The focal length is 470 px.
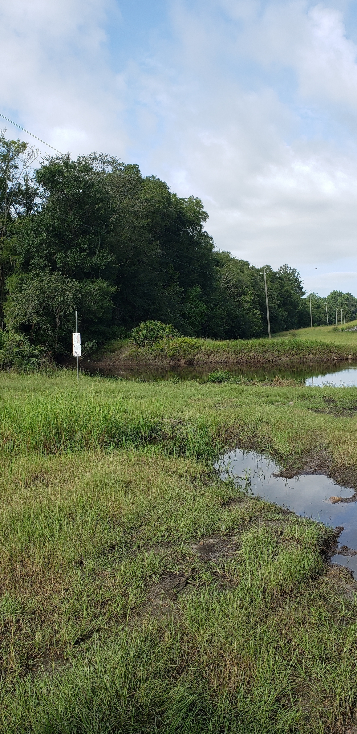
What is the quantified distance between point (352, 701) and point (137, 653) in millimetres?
1113

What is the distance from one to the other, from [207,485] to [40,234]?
1048 inches

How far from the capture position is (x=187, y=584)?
3427 millimetres

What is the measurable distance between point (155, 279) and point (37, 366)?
25011 millimetres

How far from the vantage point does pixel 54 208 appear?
2979cm

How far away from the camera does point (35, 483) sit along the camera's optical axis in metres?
5.42

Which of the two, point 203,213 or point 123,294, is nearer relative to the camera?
point 123,294

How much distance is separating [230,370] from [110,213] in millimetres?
14122

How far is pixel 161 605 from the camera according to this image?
315cm

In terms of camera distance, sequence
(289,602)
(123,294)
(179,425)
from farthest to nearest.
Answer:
(123,294)
(179,425)
(289,602)

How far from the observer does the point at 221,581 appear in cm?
349

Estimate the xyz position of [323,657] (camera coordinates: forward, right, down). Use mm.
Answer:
(2656, 805, 1612)

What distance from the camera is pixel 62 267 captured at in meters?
30.2

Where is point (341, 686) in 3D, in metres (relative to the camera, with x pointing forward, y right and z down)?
(2.45, 0.83, 1.63)

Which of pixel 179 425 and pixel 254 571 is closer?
pixel 254 571

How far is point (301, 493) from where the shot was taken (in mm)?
6024

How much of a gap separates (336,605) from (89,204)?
30.5 m

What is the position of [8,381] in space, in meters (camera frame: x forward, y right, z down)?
(14.30, -5.16, 0.43)

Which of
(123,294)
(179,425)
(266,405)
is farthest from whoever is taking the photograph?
(123,294)

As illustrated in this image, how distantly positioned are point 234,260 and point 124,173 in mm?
32598

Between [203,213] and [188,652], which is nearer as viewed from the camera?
[188,652]

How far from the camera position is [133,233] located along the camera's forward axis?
3757cm

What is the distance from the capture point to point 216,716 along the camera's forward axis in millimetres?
2194
